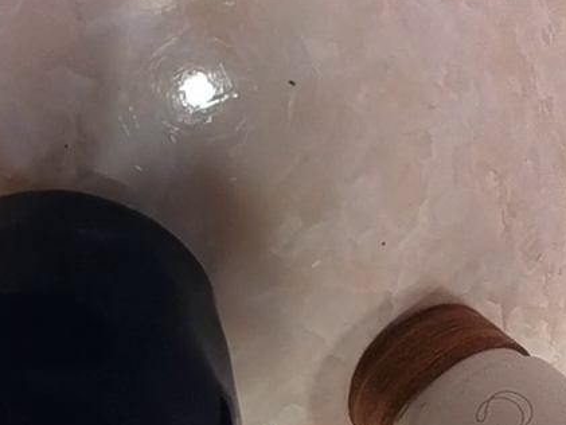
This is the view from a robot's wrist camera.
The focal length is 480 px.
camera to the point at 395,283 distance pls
About 16.5 centimetres
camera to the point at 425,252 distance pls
About 16.6 centimetres
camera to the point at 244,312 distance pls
About 15.0 centimetres
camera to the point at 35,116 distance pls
About 11.4 centimetres
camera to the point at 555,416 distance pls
About 10.5 centimetres
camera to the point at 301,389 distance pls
About 16.8 centimetres
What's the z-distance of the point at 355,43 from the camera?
About 13.5 centimetres
